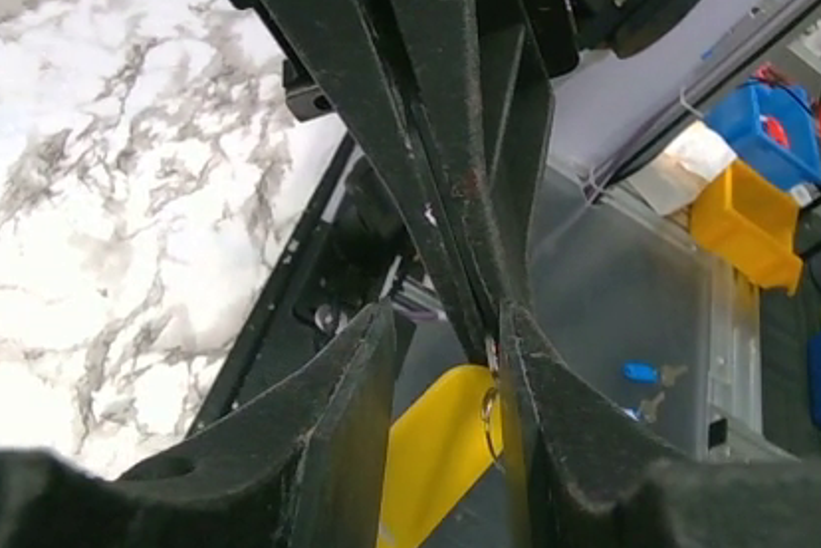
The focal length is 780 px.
Question: The distance from the gripper fingertips to the yellow tag is what?
Answer: approximately 1.1 inches

